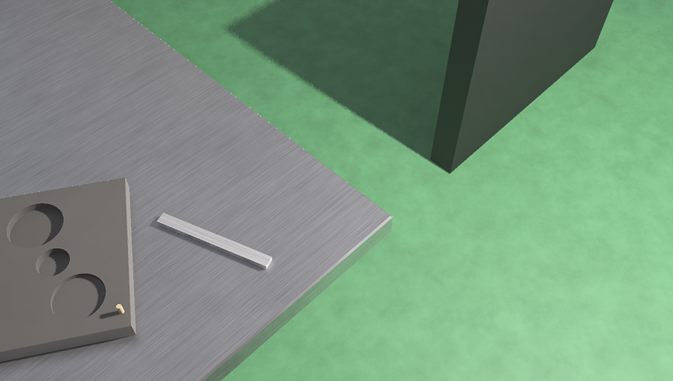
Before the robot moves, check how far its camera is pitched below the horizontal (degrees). about 52°
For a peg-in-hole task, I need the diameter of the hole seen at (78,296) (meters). about 0.05 meters
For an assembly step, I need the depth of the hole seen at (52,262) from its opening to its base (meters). about 0.01 meters
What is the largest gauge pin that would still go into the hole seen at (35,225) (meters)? about 0.05 meters
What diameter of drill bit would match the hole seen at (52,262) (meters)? about 0.03 meters
